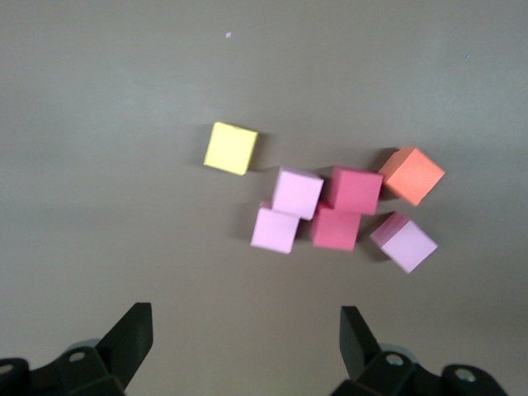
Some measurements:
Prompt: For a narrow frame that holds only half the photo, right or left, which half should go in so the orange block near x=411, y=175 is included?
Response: Right.

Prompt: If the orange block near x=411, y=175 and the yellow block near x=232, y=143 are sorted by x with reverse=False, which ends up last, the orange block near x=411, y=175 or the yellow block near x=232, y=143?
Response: The orange block.

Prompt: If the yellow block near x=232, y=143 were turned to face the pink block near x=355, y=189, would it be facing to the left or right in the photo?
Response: Right.

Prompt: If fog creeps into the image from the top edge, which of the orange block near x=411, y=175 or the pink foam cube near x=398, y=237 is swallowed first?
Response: The orange block.

